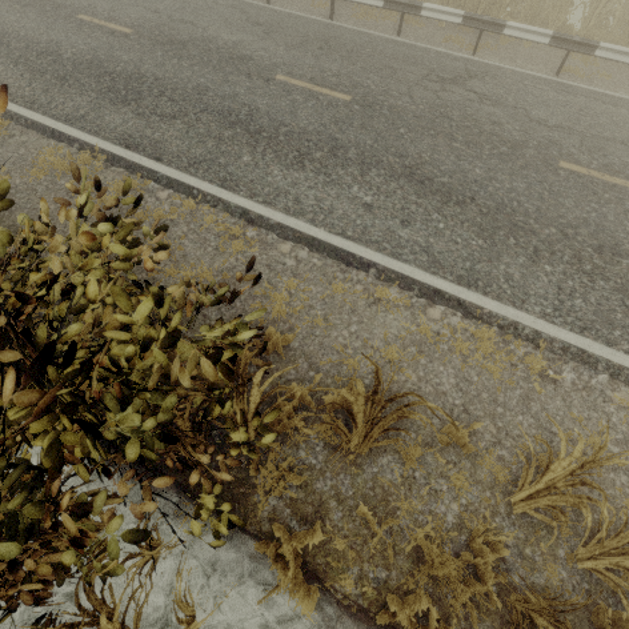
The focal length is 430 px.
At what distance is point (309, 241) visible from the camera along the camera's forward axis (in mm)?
6367

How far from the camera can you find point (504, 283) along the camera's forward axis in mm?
6043

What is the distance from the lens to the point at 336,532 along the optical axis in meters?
4.47

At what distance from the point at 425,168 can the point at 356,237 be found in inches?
82.1

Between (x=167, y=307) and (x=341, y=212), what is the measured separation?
455 centimetres

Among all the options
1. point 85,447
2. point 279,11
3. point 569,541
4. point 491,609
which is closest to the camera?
point 85,447

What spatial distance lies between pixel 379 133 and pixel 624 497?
6.36 m

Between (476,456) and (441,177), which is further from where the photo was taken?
(441,177)

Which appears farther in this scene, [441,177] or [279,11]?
[279,11]

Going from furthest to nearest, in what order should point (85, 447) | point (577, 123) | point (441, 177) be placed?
point (577, 123)
point (441, 177)
point (85, 447)

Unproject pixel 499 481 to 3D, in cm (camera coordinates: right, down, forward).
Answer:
(194, 173, 479)

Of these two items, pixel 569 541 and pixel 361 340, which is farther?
pixel 361 340

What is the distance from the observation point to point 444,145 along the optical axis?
25.0ft

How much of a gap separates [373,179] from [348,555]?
5.35 metres

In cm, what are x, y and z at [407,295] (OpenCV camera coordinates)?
(126, -29, 591)

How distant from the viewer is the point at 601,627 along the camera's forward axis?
13.4 ft

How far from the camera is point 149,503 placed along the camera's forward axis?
3.56 m

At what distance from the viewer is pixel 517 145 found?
7.75m

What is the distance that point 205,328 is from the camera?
297 centimetres

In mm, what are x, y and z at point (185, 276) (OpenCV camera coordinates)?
(-1808, -555, 5894)

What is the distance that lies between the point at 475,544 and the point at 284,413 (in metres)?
2.16

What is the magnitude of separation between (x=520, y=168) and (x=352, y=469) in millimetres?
5909

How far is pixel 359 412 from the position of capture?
13.0 feet
